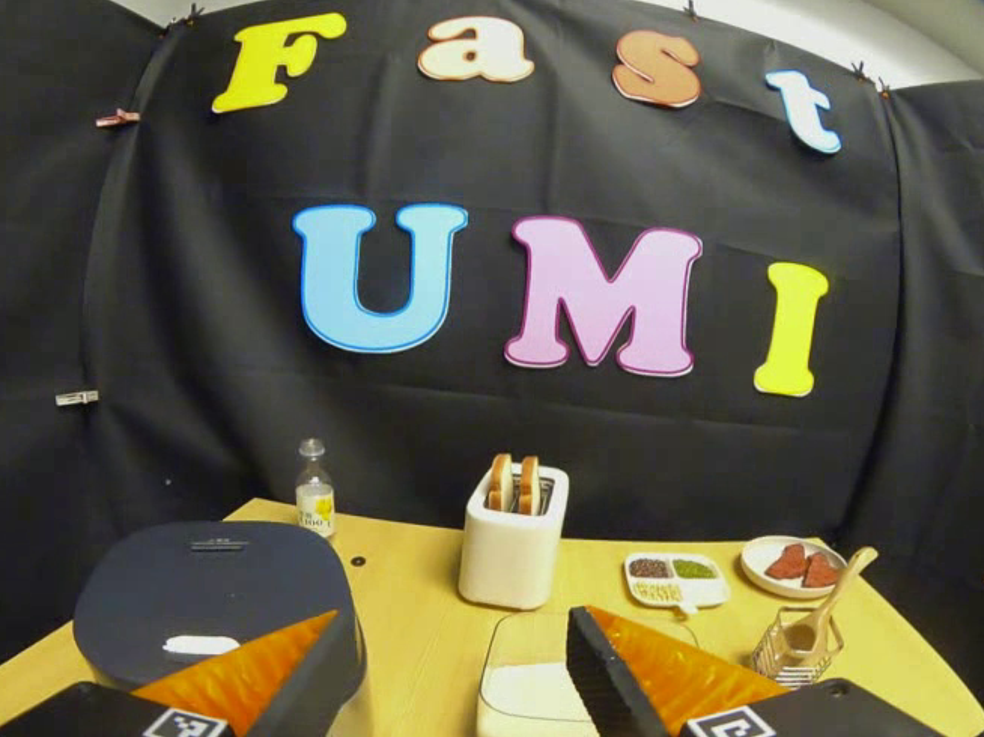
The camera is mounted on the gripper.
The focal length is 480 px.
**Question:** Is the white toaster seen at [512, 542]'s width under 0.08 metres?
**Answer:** No.

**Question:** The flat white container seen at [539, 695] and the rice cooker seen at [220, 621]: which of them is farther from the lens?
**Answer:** The flat white container.

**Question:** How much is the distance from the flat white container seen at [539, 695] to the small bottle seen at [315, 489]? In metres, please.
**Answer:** 0.490 metres.

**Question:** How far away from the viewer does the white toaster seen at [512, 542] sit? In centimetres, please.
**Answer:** 56.4 centimetres.

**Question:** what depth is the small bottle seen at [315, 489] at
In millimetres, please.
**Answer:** 726 millimetres.

